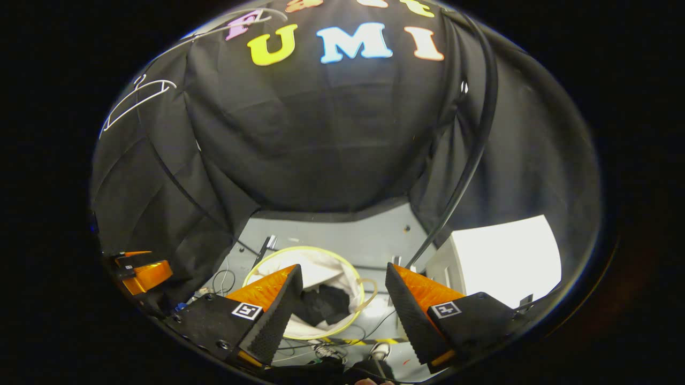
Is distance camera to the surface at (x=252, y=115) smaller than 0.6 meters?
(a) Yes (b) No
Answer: b
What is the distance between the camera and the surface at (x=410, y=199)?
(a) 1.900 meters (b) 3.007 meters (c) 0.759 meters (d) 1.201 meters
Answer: d
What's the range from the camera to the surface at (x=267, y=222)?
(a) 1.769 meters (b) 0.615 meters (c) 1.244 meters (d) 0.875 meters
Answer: c
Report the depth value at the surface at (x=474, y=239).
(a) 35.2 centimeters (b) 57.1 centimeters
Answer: a
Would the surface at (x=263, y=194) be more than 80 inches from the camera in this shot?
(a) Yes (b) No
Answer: b
